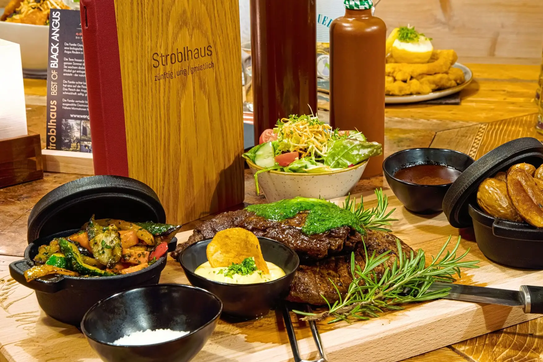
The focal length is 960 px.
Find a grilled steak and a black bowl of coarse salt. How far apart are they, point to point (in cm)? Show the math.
Grilled steak: pixel (308, 249), depth ≈ 75.8 cm
Black bowl of coarse salt: pixel (151, 328), depth ≈ 67.1 cm
Gap across the image ≈ 12.1 cm
Depth gap = 75.8 - 67.1 = 8.7 cm
Total distance = √(gap across the image² + depth gap²) = √(12.1² + 8.7²) = 14.9 cm
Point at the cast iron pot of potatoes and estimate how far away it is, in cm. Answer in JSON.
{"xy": [522, 205], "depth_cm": 77.1}
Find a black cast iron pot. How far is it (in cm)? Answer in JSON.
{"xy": [68, 223], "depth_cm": 75.9}
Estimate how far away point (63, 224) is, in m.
0.758
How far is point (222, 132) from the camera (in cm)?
91.6
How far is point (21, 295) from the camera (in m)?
0.754
